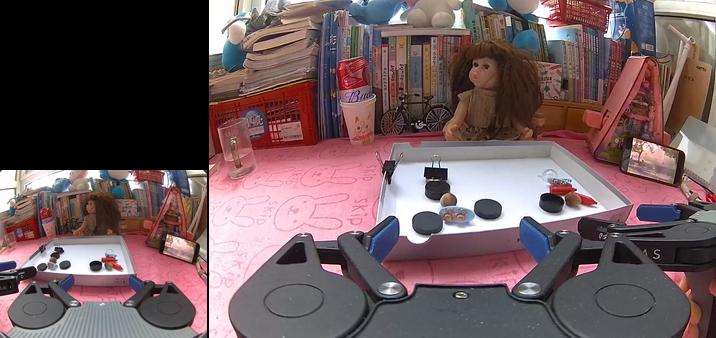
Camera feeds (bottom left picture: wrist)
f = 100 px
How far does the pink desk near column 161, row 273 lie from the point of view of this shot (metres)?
0.221m, roughly.

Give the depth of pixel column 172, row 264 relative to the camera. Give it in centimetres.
25.0cm.

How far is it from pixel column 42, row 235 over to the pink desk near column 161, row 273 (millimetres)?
Close to 668mm.

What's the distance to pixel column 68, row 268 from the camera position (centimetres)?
Depth: 25.7cm.

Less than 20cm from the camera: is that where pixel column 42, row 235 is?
no

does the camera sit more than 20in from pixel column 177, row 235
no

